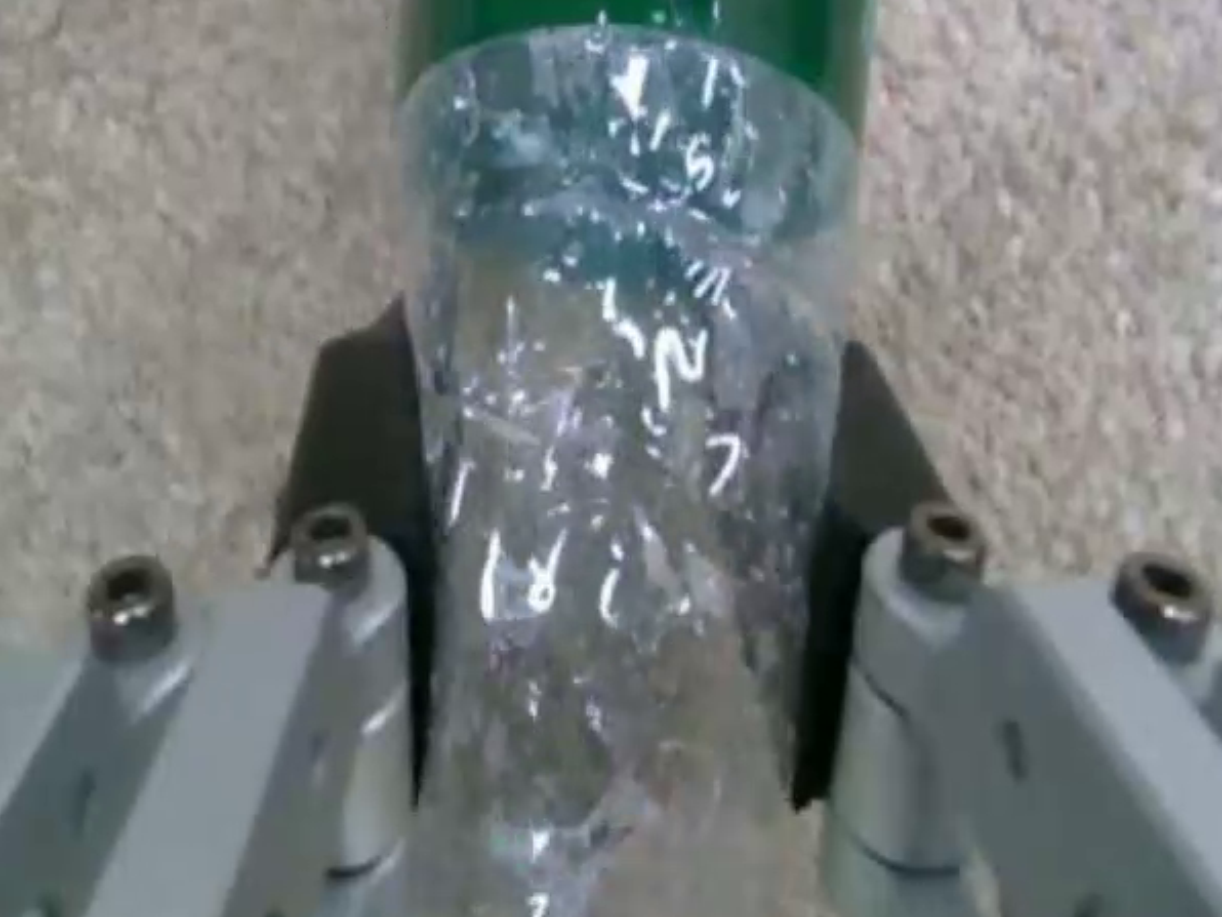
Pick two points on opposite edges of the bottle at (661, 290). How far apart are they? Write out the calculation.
Real size: about 4.5 cm
Opposite edges: (413, 272), (845, 304)
Apparent size = sqrt((845 - 413)^2 + (304 - 272)^2) = 433 px
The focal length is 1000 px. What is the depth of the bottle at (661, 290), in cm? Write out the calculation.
Depth = focal length * real size / apparent size = 1000 * 4.5 / 433 = 10.4 cm
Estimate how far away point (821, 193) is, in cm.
10.2
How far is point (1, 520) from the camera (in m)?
0.15
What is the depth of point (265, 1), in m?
0.17
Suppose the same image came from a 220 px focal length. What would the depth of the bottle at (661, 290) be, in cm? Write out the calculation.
Depth = focal length * real size / apparent size = 220 * 4.5 / 433 = 2.3 cm
